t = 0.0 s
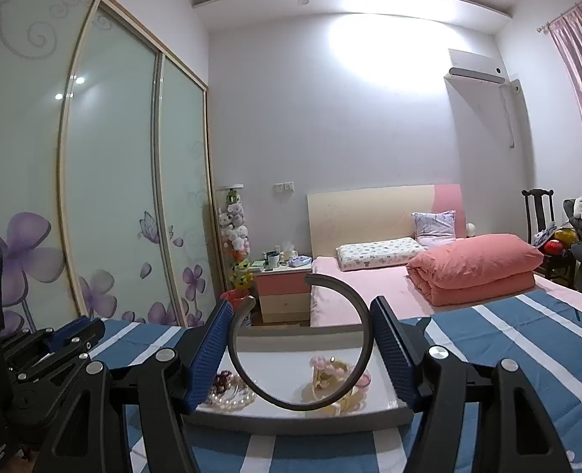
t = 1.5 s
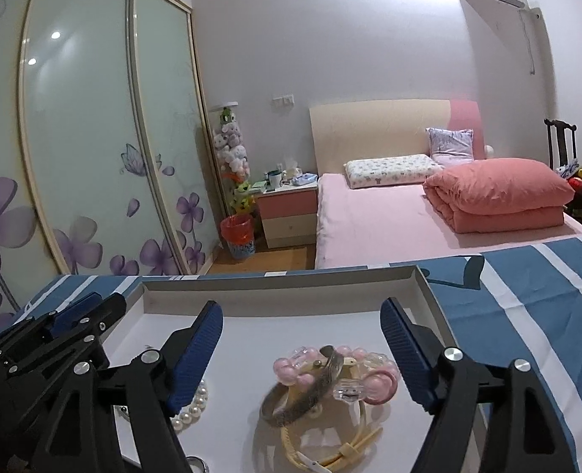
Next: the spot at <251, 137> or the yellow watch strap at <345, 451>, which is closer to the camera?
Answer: the yellow watch strap at <345, 451>
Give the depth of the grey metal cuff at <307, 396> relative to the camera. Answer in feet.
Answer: That's 0.4 feet.
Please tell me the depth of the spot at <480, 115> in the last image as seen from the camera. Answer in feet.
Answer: The depth is 5.4 feet.
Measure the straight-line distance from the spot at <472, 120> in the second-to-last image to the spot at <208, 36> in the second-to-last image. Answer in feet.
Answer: Close to 9.8 feet.
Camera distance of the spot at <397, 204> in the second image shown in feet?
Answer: Roughly 4.2 feet.
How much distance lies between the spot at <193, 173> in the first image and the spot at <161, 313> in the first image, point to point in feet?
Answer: Just about 3.8 feet.
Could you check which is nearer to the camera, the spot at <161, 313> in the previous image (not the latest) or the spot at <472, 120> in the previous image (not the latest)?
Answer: The spot at <161, 313> in the previous image (not the latest) is closest.
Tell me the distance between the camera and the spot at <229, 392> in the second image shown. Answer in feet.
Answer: Roughly 0.6 feet from the viewpoint.
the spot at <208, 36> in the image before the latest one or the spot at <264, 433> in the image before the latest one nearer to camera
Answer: The spot at <264, 433> in the image before the latest one is the nearer one.
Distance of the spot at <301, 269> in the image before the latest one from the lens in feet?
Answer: Somewhere near 6.6 feet.
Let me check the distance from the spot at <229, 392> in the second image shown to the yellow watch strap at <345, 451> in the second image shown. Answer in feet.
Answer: It's about 0.4 feet.
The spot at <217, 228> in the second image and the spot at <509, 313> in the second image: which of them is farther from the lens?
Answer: That would be the spot at <217, 228> in the second image.
